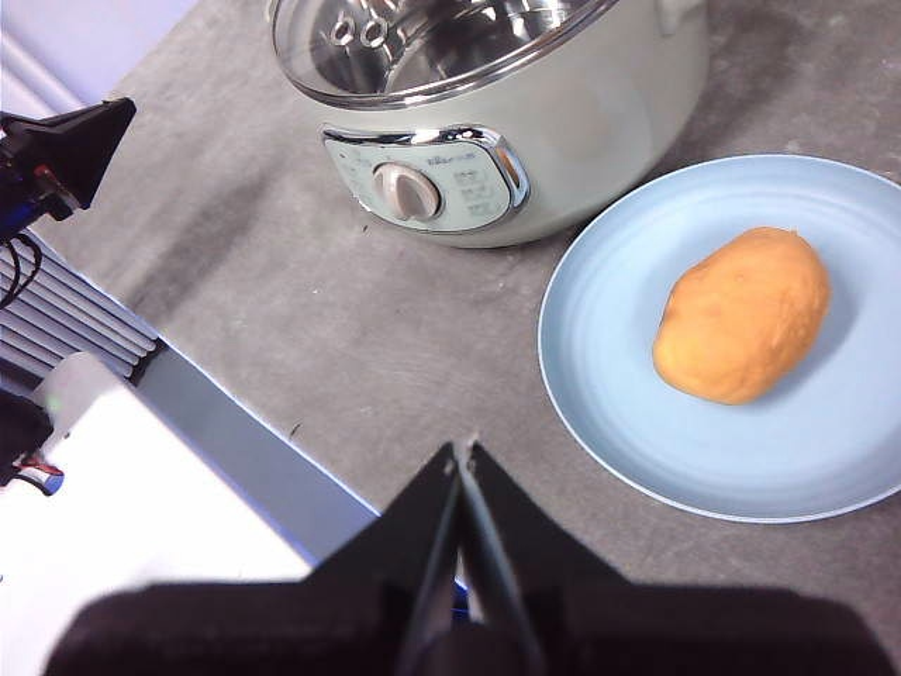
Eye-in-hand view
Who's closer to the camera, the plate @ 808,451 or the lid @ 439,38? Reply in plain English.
Of the two, the plate @ 808,451 and the lid @ 439,38, the one nearest the camera is the plate.
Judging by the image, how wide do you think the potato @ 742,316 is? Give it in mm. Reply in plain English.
The estimated width of the potato @ 742,316 is 60 millimeters.
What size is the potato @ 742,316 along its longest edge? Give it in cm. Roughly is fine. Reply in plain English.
The true length of the potato @ 742,316, not its pixel size, is 9 centimeters.
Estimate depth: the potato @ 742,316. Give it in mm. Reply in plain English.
The camera sees the potato @ 742,316 at a depth of 273 millimeters.
